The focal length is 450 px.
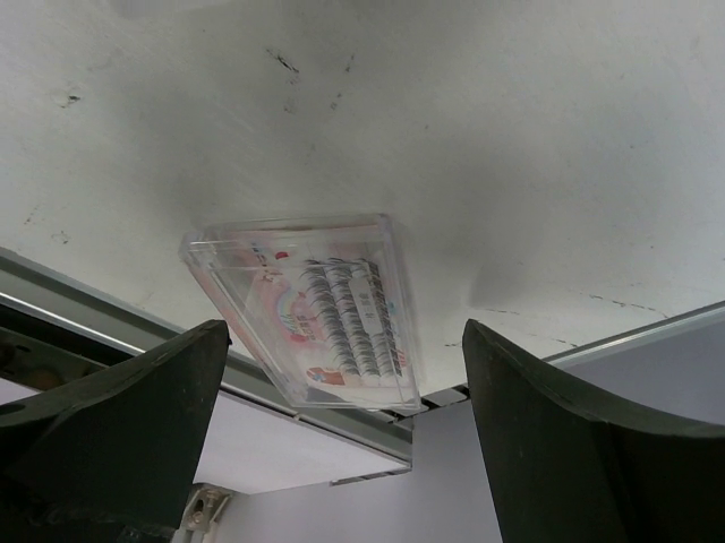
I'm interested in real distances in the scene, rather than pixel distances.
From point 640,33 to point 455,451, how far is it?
24.4cm

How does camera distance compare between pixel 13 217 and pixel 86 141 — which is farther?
pixel 13 217

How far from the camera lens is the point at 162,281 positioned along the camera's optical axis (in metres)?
0.167

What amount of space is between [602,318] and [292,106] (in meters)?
0.131

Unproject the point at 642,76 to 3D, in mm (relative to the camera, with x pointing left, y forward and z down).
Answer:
(-58, 90, -42)

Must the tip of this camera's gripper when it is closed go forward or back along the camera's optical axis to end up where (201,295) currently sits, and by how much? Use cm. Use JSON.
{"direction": "forward", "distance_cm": 2.4}

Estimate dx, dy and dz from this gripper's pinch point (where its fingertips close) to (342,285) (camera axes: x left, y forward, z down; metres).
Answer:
(0.001, 0.006, -0.014)

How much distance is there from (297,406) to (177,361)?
16.8cm

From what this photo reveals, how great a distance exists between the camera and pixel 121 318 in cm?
20.0

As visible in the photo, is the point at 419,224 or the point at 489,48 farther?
the point at 419,224

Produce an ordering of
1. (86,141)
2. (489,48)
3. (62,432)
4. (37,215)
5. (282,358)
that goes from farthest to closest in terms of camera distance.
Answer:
(282,358) → (37,215) → (86,141) → (489,48) → (62,432)

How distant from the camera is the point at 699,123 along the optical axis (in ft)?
0.320

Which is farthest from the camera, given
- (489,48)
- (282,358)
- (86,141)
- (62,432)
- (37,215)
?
(282,358)

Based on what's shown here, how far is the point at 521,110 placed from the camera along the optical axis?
0.099m

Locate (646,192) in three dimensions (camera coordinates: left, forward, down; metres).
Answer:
(-0.074, 0.114, -0.022)

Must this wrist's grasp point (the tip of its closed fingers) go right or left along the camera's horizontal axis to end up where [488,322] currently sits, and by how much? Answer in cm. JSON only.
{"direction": "right", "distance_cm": 5.5}

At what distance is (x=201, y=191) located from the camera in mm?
128

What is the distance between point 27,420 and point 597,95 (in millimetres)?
120

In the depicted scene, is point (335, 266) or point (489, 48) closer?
point (489, 48)

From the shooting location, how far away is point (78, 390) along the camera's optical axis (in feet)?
0.275

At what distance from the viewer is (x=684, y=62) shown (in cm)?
8.7

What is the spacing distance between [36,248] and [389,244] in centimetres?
12.6

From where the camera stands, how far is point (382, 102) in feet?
0.329

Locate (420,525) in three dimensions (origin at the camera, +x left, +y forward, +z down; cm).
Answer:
(-3.6, 27.4, 15.4)

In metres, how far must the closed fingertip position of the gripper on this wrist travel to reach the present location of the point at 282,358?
0.067

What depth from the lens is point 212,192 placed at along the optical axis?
0.128 metres

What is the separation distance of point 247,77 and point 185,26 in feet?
0.050
